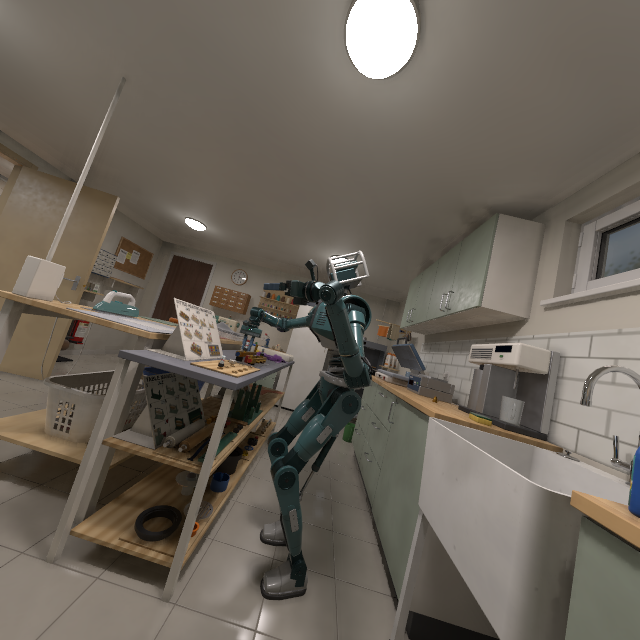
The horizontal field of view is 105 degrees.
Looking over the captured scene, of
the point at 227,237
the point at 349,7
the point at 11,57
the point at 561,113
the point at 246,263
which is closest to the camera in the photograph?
the point at 349,7

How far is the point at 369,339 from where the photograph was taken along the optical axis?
4.355 metres

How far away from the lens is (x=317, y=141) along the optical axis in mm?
1467

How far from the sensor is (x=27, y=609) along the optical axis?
76.2 cm

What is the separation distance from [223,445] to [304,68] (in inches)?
68.96

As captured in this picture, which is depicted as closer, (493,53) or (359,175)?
(493,53)

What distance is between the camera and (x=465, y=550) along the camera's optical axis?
0.671 metres

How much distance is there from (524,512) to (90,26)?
8.065 feet

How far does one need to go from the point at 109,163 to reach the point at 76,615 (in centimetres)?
318.7

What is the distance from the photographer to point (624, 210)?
1.126 metres

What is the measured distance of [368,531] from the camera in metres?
1.535

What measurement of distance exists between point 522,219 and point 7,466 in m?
3.184

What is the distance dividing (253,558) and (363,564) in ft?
1.889

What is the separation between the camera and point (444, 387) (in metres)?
1.807

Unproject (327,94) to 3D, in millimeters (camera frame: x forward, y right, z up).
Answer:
(1183, 36, 1087)

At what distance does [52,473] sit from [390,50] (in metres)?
2.510

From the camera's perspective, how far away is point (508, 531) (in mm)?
553

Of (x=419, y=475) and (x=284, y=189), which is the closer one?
(x=419, y=475)

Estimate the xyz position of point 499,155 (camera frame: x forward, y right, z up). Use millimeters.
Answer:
(1250, 915, 839)

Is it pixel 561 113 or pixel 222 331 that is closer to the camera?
pixel 561 113

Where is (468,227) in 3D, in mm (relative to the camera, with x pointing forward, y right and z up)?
(1870, 1133, 705)

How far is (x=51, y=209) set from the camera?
2.511 metres

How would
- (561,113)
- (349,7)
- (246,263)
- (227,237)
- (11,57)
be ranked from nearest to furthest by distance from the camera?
1. (349,7)
2. (561,113)
3. (11,57)
4. (227,237)
5. (246,263)
